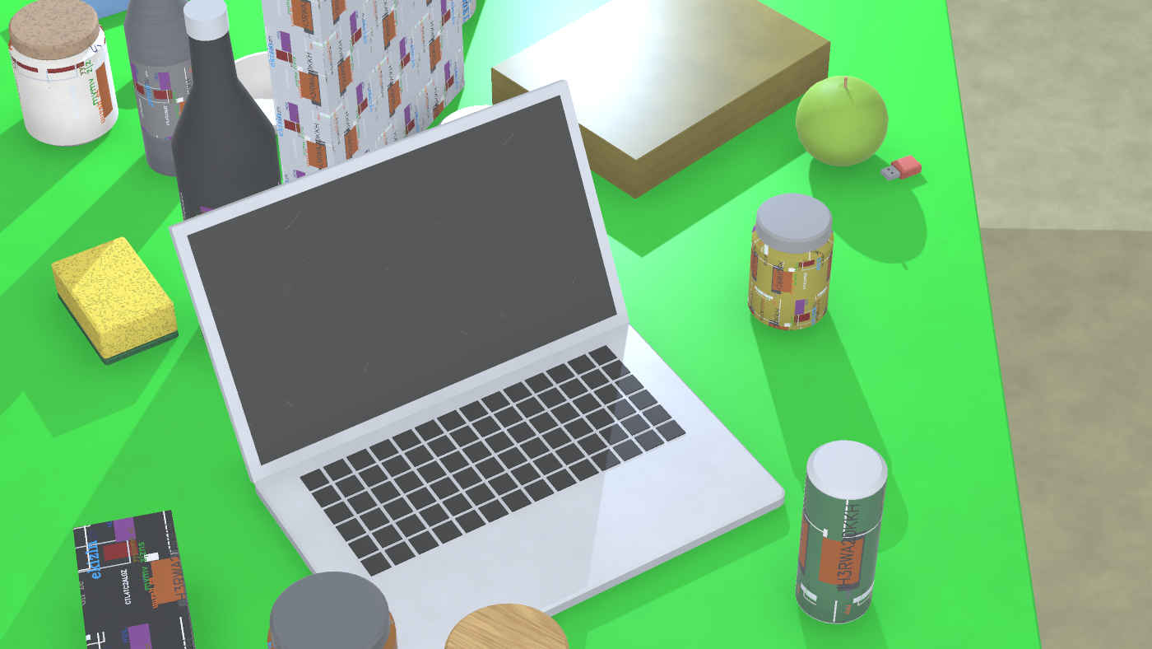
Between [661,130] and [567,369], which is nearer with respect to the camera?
[567,369]

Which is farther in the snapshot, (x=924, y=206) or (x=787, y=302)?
(x=924, y=206)

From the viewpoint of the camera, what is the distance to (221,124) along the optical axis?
5.303 feet

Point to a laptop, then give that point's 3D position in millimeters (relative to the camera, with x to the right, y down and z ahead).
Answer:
(457,375), at (-89, 38, 1702)

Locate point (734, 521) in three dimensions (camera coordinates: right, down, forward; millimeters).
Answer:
(113, 141, 1613)

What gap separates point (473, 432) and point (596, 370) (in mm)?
113

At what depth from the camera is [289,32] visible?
1.75 meters

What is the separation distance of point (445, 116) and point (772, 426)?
0.46m

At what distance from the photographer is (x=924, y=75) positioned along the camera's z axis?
6.614ft

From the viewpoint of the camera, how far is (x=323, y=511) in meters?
1.62

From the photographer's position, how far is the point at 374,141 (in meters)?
1.88

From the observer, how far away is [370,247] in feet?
5.42

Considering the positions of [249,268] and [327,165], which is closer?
[249,268]

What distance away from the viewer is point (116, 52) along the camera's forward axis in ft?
6.72

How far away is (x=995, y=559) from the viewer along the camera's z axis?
1599 mm

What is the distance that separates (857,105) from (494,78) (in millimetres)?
318

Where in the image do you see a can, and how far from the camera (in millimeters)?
[840, 530], 1487 millimeters

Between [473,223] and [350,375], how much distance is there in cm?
14.5

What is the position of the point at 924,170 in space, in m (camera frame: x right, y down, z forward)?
(0.295, -0.130, 1.917)
